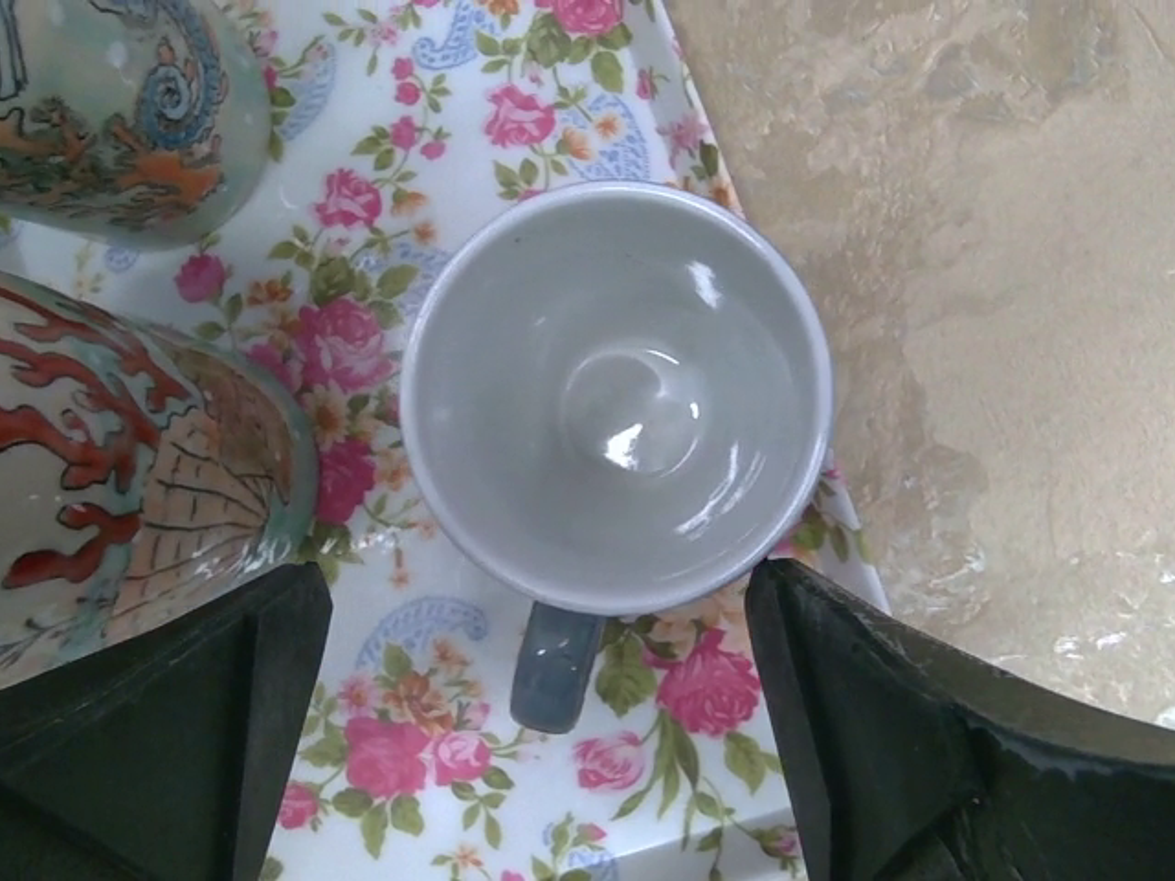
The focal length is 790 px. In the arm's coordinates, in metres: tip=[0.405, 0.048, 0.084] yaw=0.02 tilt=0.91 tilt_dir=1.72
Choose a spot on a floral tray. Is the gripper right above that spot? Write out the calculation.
Floral tray: at (458, 105)
Going straight down, the gripper lands at: (539, 581)
Gap right in the image ~ -0.038 m
Gap up in the image ~ 0.125 m
Image right, in the arm's axes = (cos(yaw), sin(yaw)) = (cos(0.02), sin(0.02)) = (1.000, 0.020)
Image up, in the arm's axes = (-sin(yaw), cos(yaw)) = (-0.020, 1.000)
Move = gap right * image right + gap up * image up = -0.038 * (1.000, 0.020) + 0.125 * (-0.020, 1.000) = (-0.041, 0.124) m
Target = tip + move = (0.405, 0.048) + (-0.041, 0.124) = (0.364, 0.172) m
Distance to move = sqrt((-0.041)**2 + 0.124**2) = 0.131 m
Lined up (within 0.02 m)? 0.131 >= 0.02, so no
